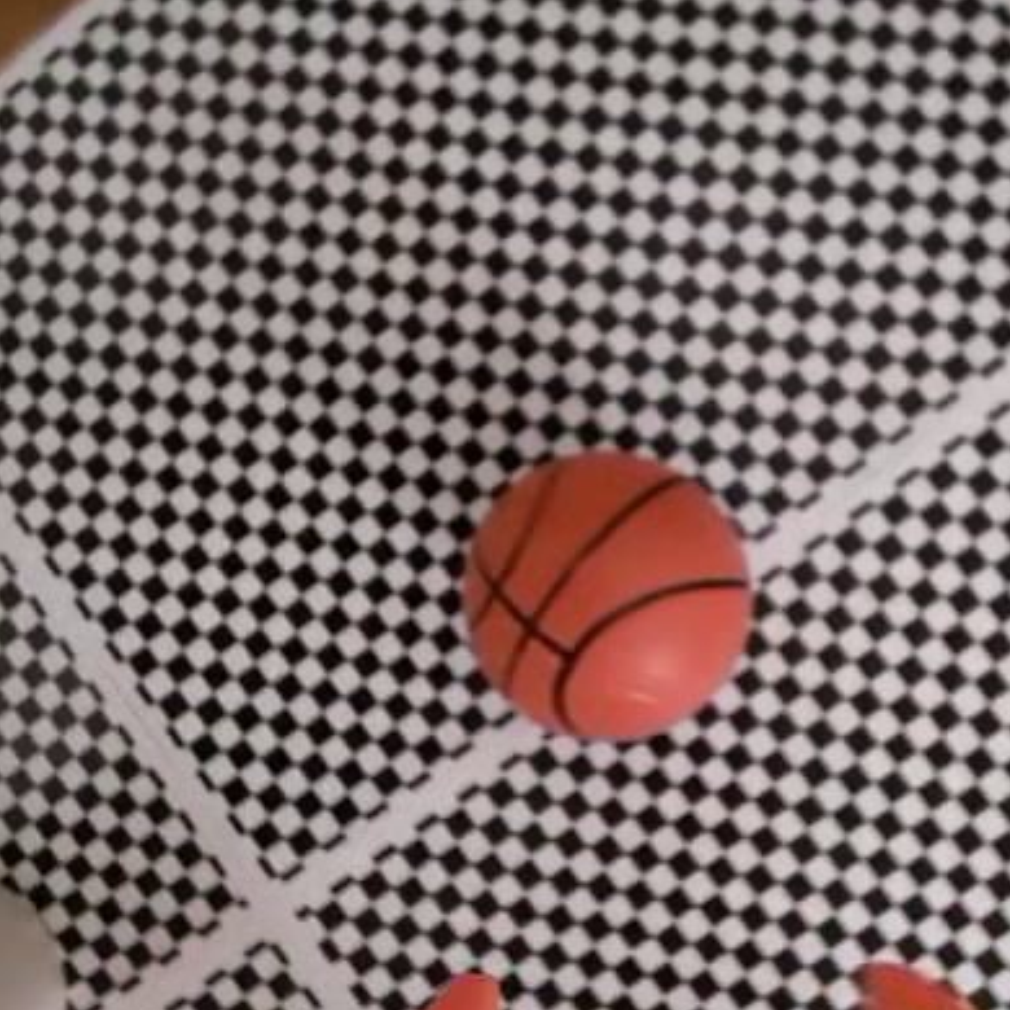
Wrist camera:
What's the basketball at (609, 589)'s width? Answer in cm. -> 5.8 centimeters
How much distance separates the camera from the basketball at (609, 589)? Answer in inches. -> 6.7 inches
